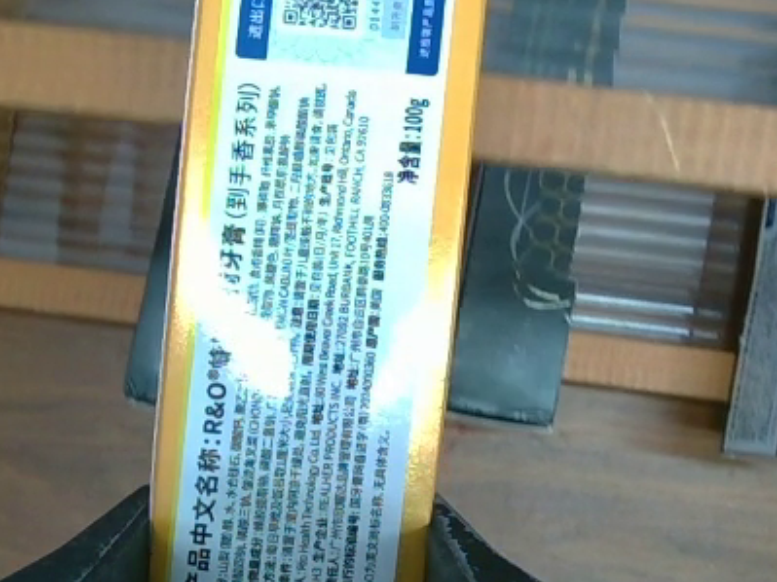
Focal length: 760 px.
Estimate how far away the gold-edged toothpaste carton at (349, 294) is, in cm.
11.9
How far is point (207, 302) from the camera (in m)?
0.12
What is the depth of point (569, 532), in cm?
33.2
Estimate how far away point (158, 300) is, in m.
0.27
